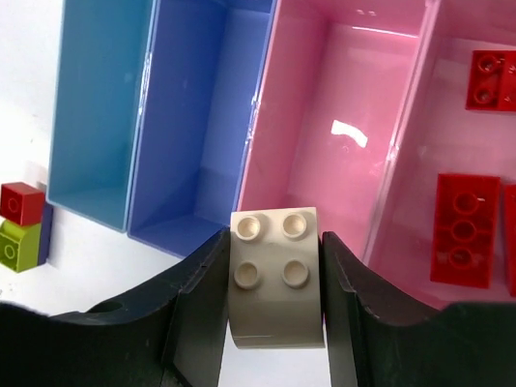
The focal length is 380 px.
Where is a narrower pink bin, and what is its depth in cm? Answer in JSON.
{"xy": [332, 76], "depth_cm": 24.8}
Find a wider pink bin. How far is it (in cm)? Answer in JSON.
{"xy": [429, 154], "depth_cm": 23.2}
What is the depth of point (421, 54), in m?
0.166
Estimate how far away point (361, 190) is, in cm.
25.2
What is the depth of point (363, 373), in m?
0.055
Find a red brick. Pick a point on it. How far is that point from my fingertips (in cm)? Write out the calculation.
Where the fingertips would meet: at (277, 238), depth ≈ 14.9 cm
Red brick: at (20, 202), depth ≈ 33.9 cm
Ahead = object depth − fingertip depth = 33.9 − 14.9 = 19.0 cm
Right of the fingertips ≈ -24.0 cm
Down from the fingertips ≈ -0.7 cm
Straight-line distance = √(ahead² + right² + down²) = √(19.0² + (-24.0)² + (-0.7)²) = 30.6 cm
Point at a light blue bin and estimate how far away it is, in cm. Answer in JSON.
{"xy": [100, 105], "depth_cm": 28.4}
